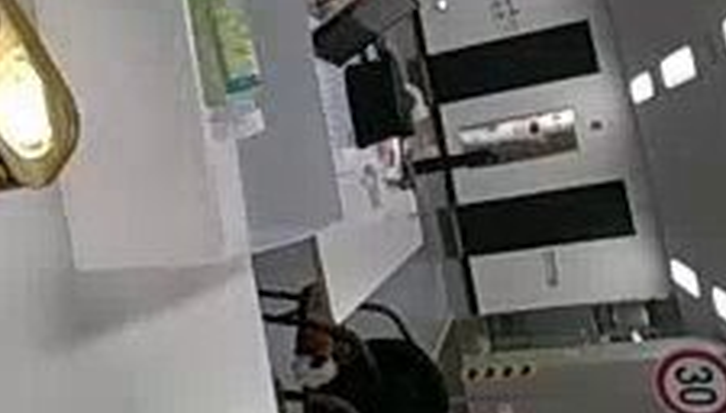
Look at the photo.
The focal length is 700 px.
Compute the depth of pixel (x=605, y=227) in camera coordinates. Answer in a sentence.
Pixel (x=605, y=227) sits about 7.52 m away.
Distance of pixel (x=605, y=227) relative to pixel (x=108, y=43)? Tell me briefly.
Best guess: 7.61 m.
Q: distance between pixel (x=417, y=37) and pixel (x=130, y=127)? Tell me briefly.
roughly 7.49 m
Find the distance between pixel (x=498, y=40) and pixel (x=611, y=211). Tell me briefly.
Estimated: 2.05 m.
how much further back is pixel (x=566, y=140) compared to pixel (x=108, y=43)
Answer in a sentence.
It's 7.19 m farther away.
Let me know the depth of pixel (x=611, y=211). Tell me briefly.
Somewhere near 7.49 m.
